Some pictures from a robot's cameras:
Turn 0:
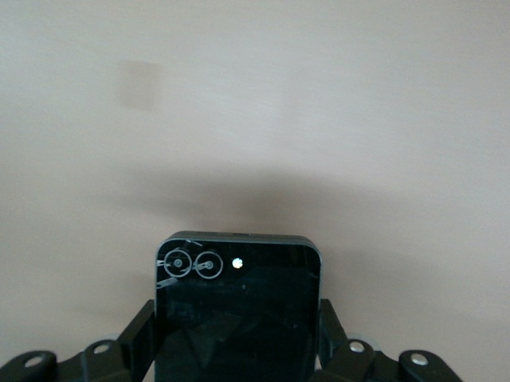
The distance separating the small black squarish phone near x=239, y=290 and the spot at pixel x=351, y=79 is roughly 14.3 cm.
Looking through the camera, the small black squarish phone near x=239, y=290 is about 13.1 cm away.
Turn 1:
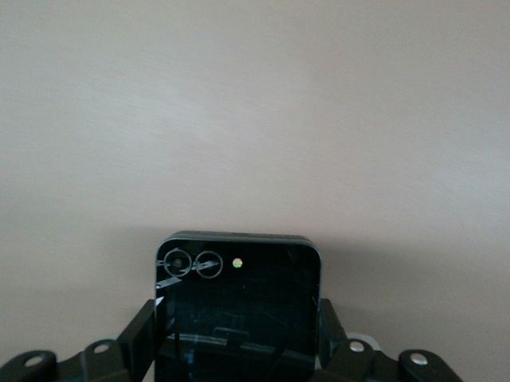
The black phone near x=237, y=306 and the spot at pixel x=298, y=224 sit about 7.9 cm from each other.
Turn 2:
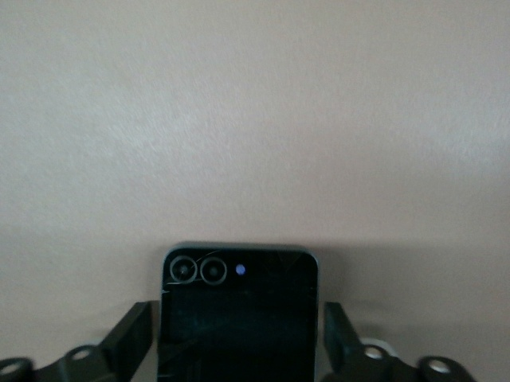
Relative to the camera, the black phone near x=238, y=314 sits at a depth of 13.9 cm.
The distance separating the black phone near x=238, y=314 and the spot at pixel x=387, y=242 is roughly 8.3 cm.
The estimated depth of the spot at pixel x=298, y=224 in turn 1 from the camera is 19.5 cm.
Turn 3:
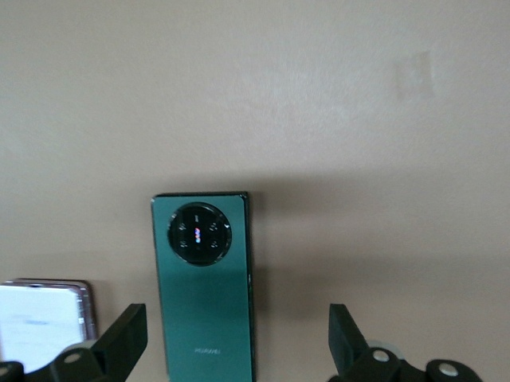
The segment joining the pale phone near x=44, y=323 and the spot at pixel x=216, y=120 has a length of 20.9 cm.
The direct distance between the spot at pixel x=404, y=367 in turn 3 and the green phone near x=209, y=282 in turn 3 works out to 15.1 cm.
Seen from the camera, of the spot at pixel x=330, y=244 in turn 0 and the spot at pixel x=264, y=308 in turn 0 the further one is the spot at pixel x=330, y=244 in turn 0.
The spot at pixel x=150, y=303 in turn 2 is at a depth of 15.0 cm.
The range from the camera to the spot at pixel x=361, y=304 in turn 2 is 15.7 cm.
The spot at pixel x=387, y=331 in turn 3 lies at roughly 23.0 cm from the camera.
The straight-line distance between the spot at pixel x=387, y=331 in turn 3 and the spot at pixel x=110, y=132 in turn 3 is 25.5 cm.
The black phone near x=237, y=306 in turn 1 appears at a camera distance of 13.0 cm.
